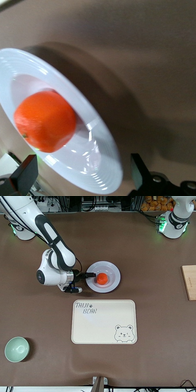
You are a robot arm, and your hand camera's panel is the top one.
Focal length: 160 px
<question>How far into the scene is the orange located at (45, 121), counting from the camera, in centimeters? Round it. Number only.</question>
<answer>16</answer>
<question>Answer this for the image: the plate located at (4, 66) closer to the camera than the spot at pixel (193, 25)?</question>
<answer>no</answer>
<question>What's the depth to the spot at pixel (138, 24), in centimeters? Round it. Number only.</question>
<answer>11</answer>
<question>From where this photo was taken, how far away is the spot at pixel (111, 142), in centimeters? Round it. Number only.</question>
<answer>14</answer>
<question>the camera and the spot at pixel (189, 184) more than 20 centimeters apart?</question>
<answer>no</answer>
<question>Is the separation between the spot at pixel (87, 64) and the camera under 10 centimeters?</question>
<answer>no</answer>
